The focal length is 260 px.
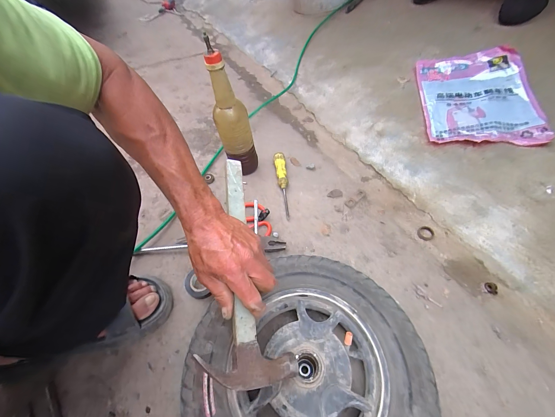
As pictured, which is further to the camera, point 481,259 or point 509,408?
point 481,259

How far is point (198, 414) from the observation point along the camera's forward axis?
12.58 inches

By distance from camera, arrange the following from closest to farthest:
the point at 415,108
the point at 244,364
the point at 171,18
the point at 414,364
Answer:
1. the point at 244,364
2. the point at 414,364
3. the point at 415,108
4. the point at 171,18

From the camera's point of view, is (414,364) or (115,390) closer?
(414,364)

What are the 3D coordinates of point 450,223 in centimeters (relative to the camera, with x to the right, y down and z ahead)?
(37.0, 3.2, 55.0)

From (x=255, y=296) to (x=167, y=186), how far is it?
0.581 ft

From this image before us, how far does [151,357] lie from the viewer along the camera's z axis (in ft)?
1.396

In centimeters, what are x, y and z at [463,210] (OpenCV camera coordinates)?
(39.7, 0.3, 54.7)

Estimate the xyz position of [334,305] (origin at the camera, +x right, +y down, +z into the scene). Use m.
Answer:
(0.091, 0.154, 0.409)

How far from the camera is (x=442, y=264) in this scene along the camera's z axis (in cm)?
50.9

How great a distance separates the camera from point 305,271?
42.5 centimetres

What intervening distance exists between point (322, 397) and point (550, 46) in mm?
1162

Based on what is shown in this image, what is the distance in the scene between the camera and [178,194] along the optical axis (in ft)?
1.070

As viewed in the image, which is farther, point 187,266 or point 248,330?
point 187,266

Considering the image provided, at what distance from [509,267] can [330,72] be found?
759mm

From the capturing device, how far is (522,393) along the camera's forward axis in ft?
1.267

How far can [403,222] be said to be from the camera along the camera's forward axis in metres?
0.566

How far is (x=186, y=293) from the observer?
0.487m

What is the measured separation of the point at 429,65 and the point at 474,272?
62.0 centimetres

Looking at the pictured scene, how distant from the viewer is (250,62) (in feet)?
3.477

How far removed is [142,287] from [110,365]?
0.422 feet

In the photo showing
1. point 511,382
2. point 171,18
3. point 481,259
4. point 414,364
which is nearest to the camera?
point 414,364

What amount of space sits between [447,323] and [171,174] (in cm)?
50.9
